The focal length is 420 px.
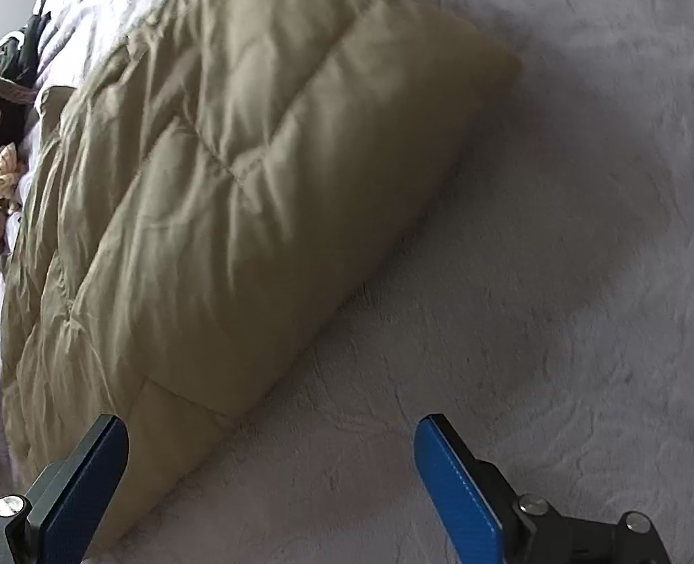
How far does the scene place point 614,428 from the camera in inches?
4.06

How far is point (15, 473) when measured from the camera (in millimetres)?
573

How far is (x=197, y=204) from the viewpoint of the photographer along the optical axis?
0.433ft

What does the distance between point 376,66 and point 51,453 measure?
0.893 ft

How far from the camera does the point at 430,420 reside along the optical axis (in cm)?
11.0

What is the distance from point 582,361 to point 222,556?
0.217 meters

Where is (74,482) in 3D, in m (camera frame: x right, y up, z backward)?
(-0.059, -0.045, -0.070)

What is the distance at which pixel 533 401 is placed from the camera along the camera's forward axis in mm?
121

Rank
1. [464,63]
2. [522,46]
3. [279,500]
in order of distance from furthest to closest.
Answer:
[279,500] → [522,46] → [464,63]

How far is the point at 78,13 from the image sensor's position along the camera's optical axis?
48.2 cm

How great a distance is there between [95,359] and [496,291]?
6.55 inches

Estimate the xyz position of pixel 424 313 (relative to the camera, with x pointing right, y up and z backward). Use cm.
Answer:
(2.8, -1.1, -14.7)

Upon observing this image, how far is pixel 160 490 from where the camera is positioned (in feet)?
0.649

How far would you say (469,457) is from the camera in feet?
0.304

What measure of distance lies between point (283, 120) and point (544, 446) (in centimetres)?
13.1

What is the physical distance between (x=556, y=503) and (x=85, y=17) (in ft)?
2.488

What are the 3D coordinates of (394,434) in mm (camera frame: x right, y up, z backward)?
(19, -56, -149)

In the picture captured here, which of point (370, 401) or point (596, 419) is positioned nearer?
point (596, 419)

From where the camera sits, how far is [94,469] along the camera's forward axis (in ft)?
0.262

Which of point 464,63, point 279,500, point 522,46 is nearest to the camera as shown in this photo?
point 464,63

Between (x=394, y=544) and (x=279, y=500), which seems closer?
(x=394, y=544)

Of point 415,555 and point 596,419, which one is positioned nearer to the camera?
point 596,419

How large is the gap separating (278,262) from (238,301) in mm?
19
